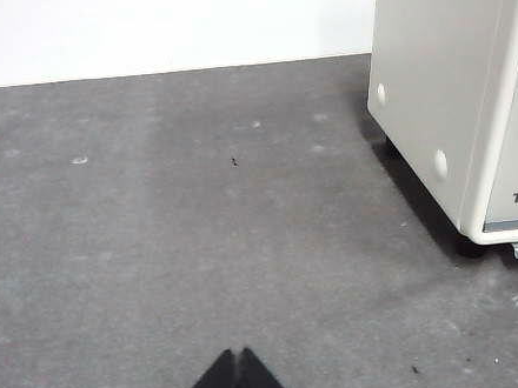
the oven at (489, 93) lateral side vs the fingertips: Right
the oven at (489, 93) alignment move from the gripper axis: Right by 12 cm, then up by 4 cm
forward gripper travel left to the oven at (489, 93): 17 cm
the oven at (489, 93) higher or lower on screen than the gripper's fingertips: Higher
